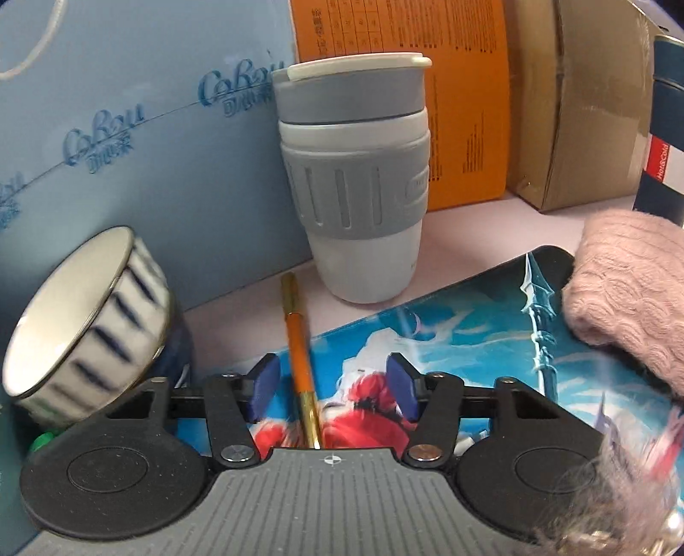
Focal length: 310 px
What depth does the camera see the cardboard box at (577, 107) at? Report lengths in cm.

19.0 centimeters

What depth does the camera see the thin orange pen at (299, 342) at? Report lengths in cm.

17.5 centimeters

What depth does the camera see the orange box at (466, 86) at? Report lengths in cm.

21.9 centimeters

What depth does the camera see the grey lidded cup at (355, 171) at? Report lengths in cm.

13.8 centimeters

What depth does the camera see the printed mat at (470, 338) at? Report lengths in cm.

17.0 centimeters

